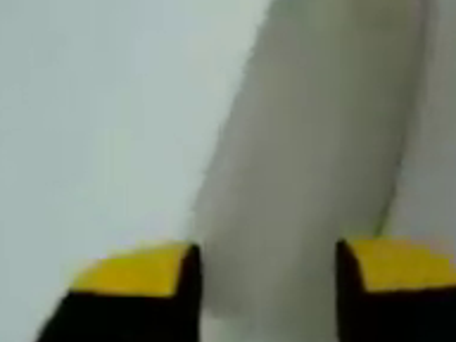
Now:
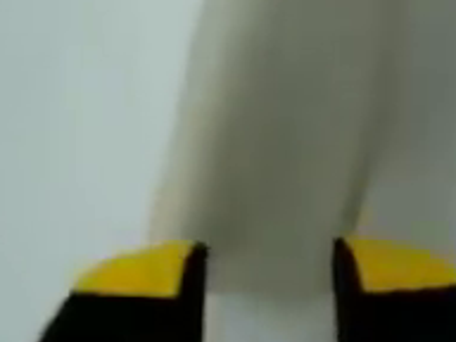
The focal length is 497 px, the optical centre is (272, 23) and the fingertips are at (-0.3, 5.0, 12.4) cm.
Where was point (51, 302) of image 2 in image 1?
[49, 303]
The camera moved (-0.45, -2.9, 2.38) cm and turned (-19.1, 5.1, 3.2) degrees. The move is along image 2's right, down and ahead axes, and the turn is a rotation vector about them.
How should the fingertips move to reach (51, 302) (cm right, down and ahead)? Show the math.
Match in image 1: (49, 303)
Lens distortion: too large to triangulate
Depth by eye ≈ 14.9 cm
Right of the camera ≈ -8.2 cm
Down from the camera ≈ 10.3 cm
Offset = (right, down, depth) - fingertips = (-8.2, 10.3, 14.9) - (-0.3, 5.0, 12.4) = (-7.9, 5.3, 2.5) cm
Between the fingers? no
